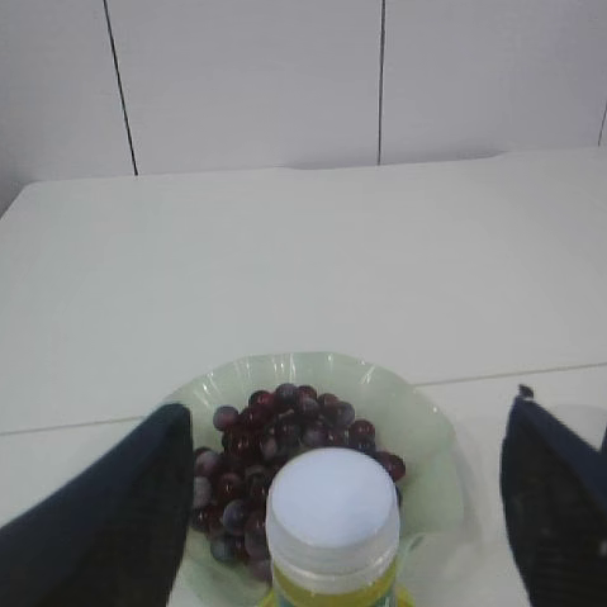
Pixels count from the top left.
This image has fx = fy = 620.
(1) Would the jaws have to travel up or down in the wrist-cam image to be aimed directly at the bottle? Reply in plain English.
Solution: Needs to go down.
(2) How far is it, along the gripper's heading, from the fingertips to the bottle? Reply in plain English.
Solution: About 4.8 centimeters along the axis.
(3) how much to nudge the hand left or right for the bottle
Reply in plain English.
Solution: Close to 0.3 centimeters to the left.
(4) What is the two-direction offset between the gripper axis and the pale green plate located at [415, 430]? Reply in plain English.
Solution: It's 5.2 centimeters to the right and 18.3 centimeters down in the gripper's frame.
